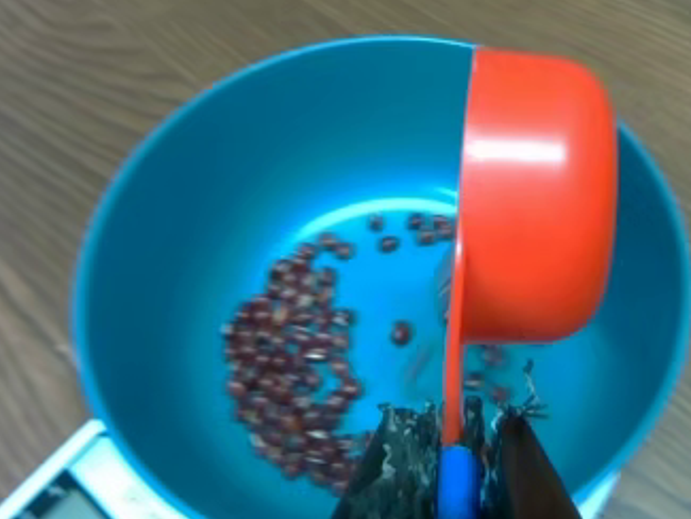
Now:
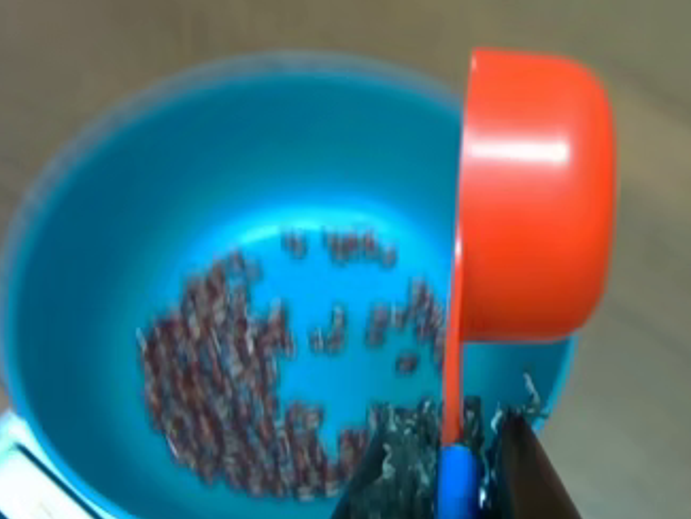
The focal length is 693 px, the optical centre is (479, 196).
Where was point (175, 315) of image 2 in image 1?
[259, 303]
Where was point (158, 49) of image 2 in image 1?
[250, 38]
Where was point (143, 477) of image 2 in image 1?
[221, 472]
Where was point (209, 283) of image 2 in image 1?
[293, 270]
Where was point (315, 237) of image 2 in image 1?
[401, 221]
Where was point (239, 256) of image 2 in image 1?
[324, 241]
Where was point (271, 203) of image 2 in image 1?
[355, 184]
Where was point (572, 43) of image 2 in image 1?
[680, 6]
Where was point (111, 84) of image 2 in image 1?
[206, 74]
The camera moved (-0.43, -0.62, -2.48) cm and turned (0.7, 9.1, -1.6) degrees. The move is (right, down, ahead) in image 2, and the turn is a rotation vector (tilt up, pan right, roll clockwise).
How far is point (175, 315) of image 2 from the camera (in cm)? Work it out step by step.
Same point in image 1: (259, 303)
Lens distortion: small
With the camera's turn undone = (259, 303) rotated by (-0.7, -9.1, 1.6) degrees = (126, 311)
Parallax in x = 126 − 175 = -49 px
Pixels from centre = 126 − 479 = -353 px
Depth = (focal length × move right − pixels from centre × move ahead) ÷ parallax = (693 × (-0.43) − (-353) × (-2.48)) ÷ (-49) = (-297.99 − 875.44) ÷ (-49) = -1173.43 ÷ (-49) = 23.9 cm
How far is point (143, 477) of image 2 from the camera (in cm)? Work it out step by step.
Same point in image 1: (221, 472)
Lens distortion: small
With the camera's turn undone = (221, 472) rotated by (-0.7, -9.1, 1.6) degrees = (76, 494)
Parallax in x = 76 − 143 = -67 px
Pixels from centre = 76 − 479 = -403 px
Depth = (focal length × move right − pixels from centre × move ahead) ÷ parallax = (693 × (-0.43) − (-403) × (-2.48)) ÷ (-67) = (-297.99 − 999.44) ÷ (-67) = -1297.43 ÷ (-67) = 19.4 cm
